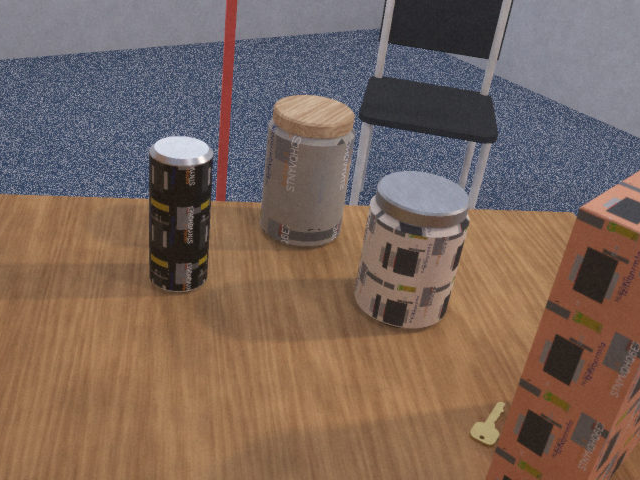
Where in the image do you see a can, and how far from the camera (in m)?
(179,213), 0.610 m

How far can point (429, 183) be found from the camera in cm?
63.6

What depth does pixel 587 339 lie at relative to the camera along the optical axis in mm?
416

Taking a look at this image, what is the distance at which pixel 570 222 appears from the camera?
0.872m

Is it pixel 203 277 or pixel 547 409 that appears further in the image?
pixel 203 277

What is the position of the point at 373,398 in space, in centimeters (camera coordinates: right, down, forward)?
(4.2, 12.4, 57.0)

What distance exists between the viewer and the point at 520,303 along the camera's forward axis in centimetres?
71.0

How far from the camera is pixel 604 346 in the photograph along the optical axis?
0.410 metres

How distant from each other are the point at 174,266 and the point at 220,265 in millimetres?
73

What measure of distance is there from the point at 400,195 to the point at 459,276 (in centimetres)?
16.6

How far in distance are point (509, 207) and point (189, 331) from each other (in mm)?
2423

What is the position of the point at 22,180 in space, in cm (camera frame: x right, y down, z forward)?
(-106.3, -21.3, 258.6)

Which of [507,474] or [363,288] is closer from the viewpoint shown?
[507,474]

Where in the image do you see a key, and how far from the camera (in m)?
(487, 428), 0.553 m

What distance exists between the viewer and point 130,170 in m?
2.751

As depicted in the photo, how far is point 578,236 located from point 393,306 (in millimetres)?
254

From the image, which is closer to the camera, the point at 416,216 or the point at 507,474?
the point at 507,474

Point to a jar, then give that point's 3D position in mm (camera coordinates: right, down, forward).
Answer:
[306,170], at (-13, -67, 697)

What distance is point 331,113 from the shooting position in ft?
2.315

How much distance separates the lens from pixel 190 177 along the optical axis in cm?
59.5
